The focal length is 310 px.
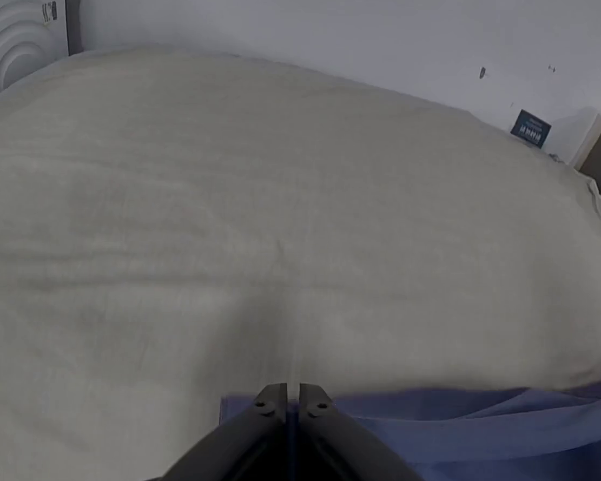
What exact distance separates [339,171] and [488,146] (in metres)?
0.57

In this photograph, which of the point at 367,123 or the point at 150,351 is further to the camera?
the point at 367,123

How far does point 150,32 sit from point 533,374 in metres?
1.42

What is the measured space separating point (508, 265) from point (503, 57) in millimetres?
928

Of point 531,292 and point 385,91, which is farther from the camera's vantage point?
point 385,91

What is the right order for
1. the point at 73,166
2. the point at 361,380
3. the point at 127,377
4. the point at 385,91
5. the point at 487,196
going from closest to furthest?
the point at 127,377 → the point at 361,380 → the point at 73,166 → the point at 487,196 → the point at 385,91

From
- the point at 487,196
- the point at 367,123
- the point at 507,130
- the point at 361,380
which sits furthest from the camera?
the point at 507,130

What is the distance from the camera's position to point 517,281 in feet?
1.17

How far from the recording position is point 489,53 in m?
0.82

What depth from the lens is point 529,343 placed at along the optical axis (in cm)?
28.6

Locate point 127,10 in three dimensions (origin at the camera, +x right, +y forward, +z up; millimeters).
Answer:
(-659, 844, 901)

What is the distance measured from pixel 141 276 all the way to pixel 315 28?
99.4 centimetres

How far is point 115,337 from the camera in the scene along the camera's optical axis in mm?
210

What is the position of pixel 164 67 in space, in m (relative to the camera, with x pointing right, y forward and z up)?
(-0.356, 0.683, 0.463)

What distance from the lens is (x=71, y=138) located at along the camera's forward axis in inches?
15.31

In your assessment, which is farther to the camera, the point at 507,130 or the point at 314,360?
the point at 507,130

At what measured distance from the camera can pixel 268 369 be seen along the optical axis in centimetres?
22.2

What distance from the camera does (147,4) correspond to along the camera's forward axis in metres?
0.83

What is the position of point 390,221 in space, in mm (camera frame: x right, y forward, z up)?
(115, 379, 25)

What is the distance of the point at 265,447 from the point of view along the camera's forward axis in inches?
2.84

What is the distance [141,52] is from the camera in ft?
2.59

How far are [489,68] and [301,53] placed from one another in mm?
679

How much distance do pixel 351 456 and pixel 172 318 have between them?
20.9 cm
